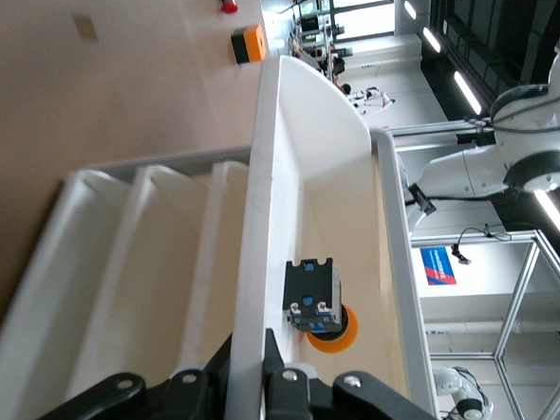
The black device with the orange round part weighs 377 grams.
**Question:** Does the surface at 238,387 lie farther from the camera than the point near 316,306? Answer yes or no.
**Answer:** no

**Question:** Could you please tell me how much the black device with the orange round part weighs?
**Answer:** 377 grams

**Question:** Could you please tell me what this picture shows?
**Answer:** A black gripper is positioned at the wall of a white bin that holds a small black device with an orange round part, in a room with white robot arms.

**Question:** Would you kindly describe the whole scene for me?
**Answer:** The view appears turned on its side and shows pale, open bins with a black gripper at the edge of the picture. One bin contains a black block-like device with an orange round part. Beyond the bins are white robot arms, metal framing, a blue and red sign, a brown floor and bright ceiling lights.

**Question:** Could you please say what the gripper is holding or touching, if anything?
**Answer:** Its fingers are on either side of the white bin's wall, and it appears to be gripping it.

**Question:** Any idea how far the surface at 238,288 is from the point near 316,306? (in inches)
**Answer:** approx. 3.3 inches

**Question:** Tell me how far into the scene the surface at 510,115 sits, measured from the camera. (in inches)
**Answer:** approx. 27.6 inches

